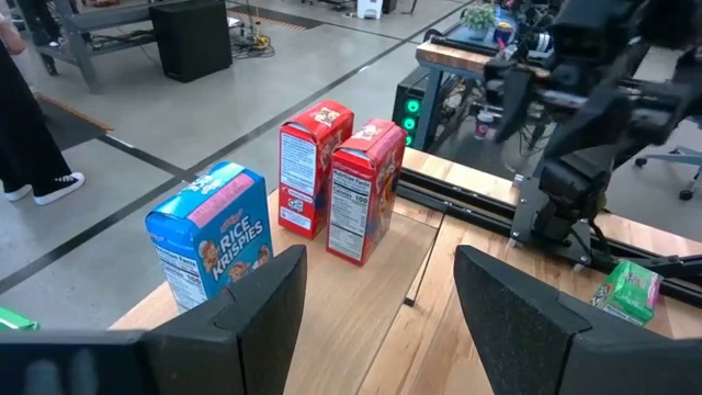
<question>Give me the fingertip distance to the green cereal box at (625, 296). (Unit: cm) No need to be exact.</question>
<answer>41cm</answer>
<question>How far should I advance the hand so its fingertips are level with the red box at (366, 159)? (Unit: cm) No need to be exact.</question>
<answer>18cm</answer>
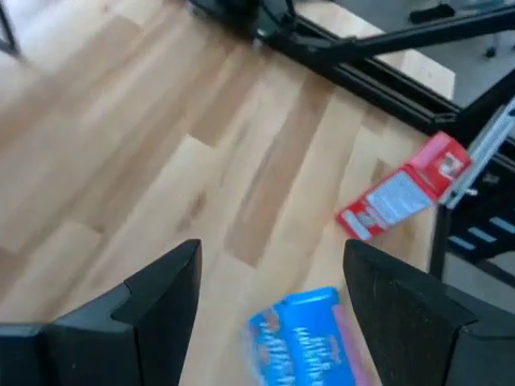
<question>Give me the fingertip distance to the blue cereal box at (304, 354). (Unit: cm) No need to be exact.</question>
<answer>12cm</answer>
<question>How far should I advance the hand so its fingertips are level with the red box at (409, 191)? (Unit: cm) No need to be exact.</question>
<answer>19cm</answer>
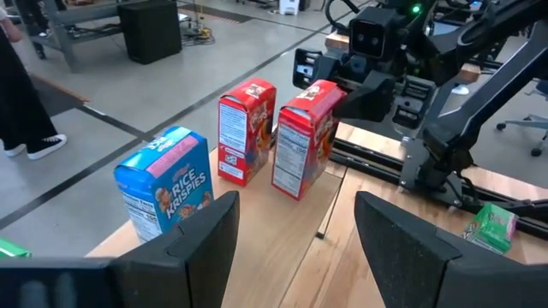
<question>Give me the fingertip distance to the green cereal box at (490, 230). (Unit: cm) No need to be exact.</question>
<answer>41cm</answer>
<question>How far should I advance the hand so its fingertips are level with the red box at (246, 103)? (Unit: cm) No need to be exact.</question>
<answer>21cm</answer>
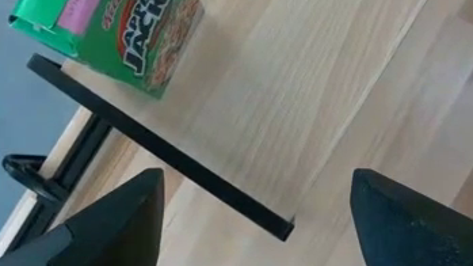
<question>Give me the fingertip distance to the green cereal box at (107, 7). (Unit: cm) No need to be exact.</question>
<answer>13cm</answer>
